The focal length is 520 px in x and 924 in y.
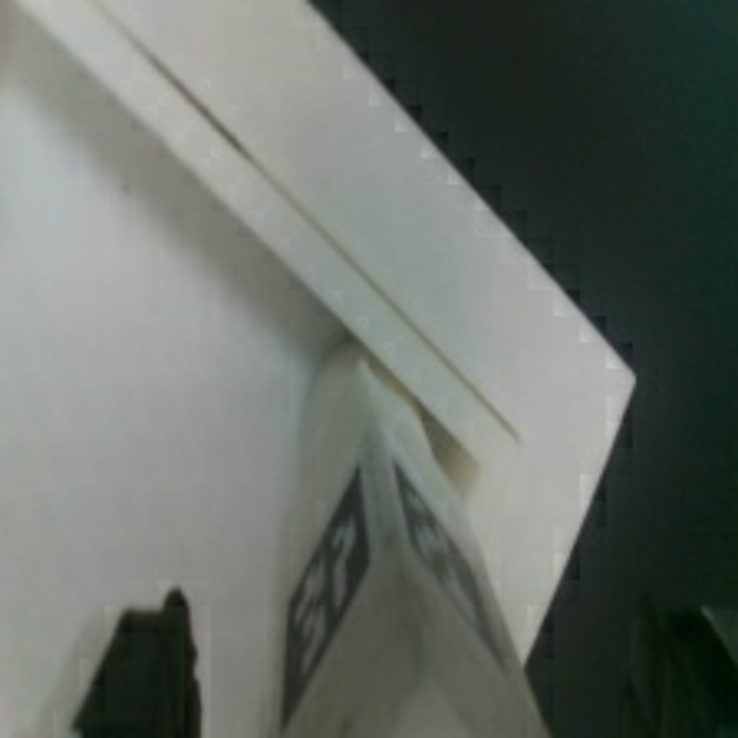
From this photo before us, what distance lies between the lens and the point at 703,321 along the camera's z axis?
15.2 cm

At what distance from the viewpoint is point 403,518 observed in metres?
0.079

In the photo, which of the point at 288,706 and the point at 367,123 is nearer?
the point at 288,706

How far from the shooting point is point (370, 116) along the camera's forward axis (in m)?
0.105

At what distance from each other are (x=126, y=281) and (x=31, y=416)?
0.106ft

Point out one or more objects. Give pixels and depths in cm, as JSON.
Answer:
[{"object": "leg", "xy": [397, 561], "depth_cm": 6.9}]

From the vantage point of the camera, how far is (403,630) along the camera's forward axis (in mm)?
61

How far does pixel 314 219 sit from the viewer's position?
108 millimetres

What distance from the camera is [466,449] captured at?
12.0 centimetres

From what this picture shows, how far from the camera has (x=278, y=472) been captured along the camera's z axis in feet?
0.470

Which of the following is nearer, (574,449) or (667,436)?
(574,449)

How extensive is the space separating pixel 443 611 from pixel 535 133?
0.092m

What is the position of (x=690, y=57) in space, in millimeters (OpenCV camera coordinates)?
(85, -46, 140)

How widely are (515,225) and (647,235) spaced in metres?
0.038

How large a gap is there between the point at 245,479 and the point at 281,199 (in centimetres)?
5.4

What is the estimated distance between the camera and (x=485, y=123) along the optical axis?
0.136 meters

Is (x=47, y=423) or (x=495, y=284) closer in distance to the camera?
(x=495, y=284)

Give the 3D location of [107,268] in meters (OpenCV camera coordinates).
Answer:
(-0.067, -0.013, 0.130)
